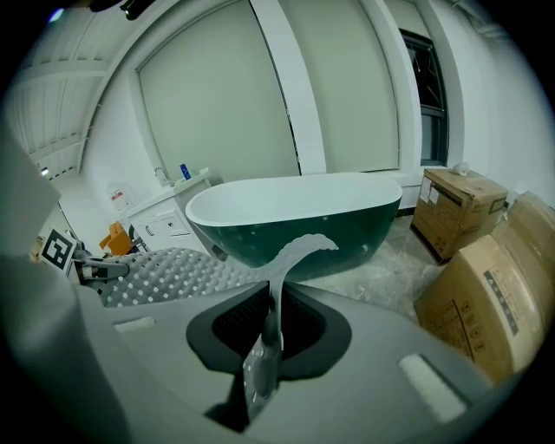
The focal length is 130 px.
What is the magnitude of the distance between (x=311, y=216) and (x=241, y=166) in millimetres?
990

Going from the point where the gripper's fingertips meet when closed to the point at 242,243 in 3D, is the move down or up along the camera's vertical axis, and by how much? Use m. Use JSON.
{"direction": "down", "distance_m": 0.050}

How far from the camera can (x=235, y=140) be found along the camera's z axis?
3.523 feet

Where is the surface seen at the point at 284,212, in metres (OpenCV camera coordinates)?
(0.077, -0.054, 1.060)

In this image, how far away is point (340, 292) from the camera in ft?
2.220

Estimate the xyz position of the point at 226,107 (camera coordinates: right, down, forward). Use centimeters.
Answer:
(-42.7, -98.4, 91.3)

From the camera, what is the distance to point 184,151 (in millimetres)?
1161

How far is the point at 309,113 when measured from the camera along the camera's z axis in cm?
76.6

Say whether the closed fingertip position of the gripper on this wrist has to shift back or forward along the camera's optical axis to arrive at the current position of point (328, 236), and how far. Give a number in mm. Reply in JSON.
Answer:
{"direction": "forward", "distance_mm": 422}

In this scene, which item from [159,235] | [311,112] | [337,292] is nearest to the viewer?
[337,292]

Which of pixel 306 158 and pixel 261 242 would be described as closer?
pixel 261 242

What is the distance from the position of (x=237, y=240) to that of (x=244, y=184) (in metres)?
0.641

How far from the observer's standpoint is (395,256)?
731 mm

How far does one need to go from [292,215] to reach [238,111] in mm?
1086

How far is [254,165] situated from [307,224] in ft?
3.027

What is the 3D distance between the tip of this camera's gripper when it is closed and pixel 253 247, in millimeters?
457

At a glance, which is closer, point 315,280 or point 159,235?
point 315,280

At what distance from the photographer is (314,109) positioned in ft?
2.447

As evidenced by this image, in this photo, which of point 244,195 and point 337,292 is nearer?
point 337,292

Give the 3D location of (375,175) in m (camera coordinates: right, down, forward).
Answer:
(0.709, -0.304, 0.770)

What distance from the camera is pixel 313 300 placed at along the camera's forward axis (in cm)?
7.2

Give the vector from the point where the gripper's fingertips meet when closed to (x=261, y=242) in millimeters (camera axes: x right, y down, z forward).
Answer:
(-50, 44, 422)

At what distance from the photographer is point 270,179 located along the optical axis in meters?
1.024

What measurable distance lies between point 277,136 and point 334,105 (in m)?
0.532

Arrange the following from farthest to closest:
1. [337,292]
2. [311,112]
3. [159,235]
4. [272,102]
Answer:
[159,235]
[272,102]
[311,112]
[337,292]

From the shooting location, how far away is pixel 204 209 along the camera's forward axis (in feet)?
2.523

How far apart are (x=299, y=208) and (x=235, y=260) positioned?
738mm
